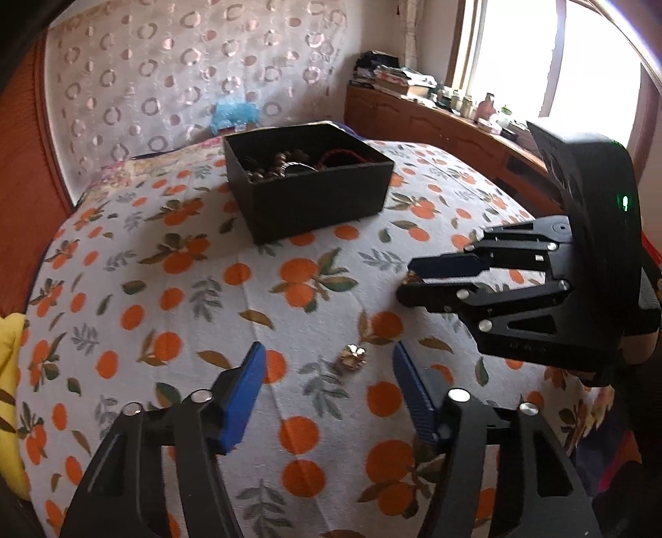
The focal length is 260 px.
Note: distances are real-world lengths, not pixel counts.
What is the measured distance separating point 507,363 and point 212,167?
1.255ft

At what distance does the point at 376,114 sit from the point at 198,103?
136.8 centimetres

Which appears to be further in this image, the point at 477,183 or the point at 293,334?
the point at 477,183

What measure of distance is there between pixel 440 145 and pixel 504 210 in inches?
50.89

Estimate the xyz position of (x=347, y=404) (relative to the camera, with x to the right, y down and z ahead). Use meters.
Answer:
(0.009, 0.066, 0.126)

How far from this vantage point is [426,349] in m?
0.152

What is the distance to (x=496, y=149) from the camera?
0.975m

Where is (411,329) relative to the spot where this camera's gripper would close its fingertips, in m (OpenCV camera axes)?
(0.054, -0.003, 0.031)

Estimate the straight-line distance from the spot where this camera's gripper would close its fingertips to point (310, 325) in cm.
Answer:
3.0

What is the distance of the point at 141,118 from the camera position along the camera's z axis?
46.13 inches

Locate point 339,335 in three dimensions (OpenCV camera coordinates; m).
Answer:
(0.005, 0.033, 0.154)

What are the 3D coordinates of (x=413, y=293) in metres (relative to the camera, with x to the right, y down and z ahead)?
(0.054, 0.008, 0.160)

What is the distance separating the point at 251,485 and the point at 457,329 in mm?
164

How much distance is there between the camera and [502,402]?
0.420 ft

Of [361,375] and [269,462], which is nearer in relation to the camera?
[269,462]

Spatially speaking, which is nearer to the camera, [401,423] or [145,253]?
[401,423]

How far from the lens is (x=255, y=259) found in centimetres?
18.9

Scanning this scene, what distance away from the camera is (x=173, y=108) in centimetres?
127.0

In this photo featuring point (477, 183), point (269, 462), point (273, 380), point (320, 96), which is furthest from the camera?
point (320, 96)

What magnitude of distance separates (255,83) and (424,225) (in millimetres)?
2022

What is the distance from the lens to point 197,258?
0.183 m

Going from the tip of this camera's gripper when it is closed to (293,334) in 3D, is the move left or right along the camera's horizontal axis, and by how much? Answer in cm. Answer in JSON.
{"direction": "left", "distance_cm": 2.2}

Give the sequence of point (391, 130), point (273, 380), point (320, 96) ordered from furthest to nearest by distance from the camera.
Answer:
point (320, 96) → point (391, 130) → point (273, 380)

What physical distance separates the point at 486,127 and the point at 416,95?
2.079 ft

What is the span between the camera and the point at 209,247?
0.631 feet

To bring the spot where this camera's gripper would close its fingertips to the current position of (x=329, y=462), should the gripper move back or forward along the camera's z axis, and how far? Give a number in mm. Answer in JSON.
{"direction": "back", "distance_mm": 26}

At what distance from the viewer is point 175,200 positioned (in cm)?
23.4
